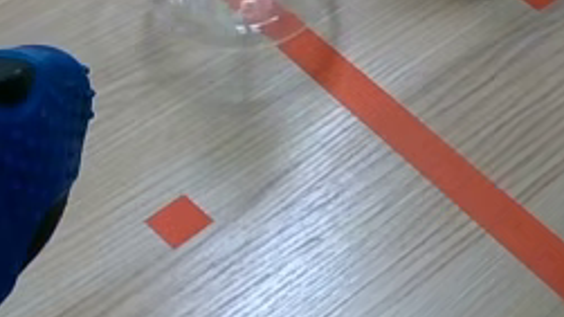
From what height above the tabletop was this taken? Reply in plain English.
It's 0.301 meters up.
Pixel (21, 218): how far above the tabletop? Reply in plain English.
It's 0.214 meters up.
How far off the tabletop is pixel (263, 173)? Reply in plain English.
Its height is 0.000 meters.
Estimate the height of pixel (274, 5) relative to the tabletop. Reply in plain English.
It's 0.030 meters up.
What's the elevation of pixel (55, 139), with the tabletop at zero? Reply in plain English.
It's 0.216 meters up.
